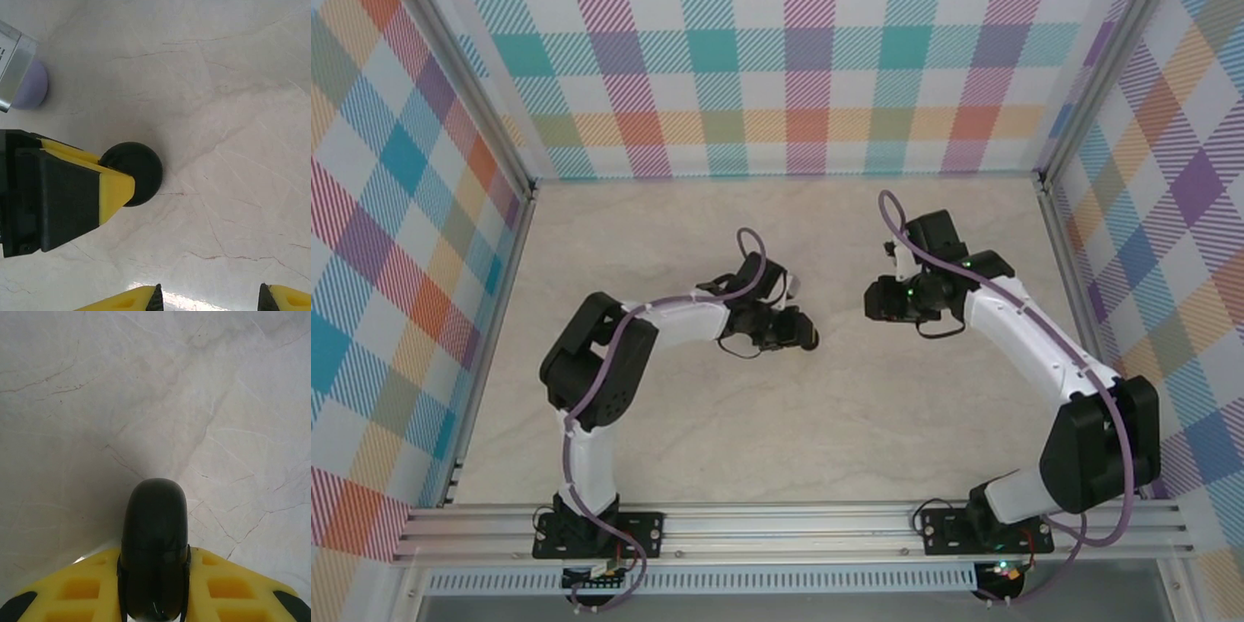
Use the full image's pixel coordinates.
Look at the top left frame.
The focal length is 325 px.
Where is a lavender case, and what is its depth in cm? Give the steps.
Location: (29, 86)
Opposite edges: (25, 109), (44, 66)
Apparent size = √((44 − 25)² + (109 − 66)²) = 47 px
Real size ≈ 4.2 cm
Distance from the camera = focal length × real size / apparent size = 325 × 4.2 / 47 = 29.0 cm
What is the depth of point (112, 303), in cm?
7.7
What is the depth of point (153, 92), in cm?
25.9
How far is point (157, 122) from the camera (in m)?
0.259
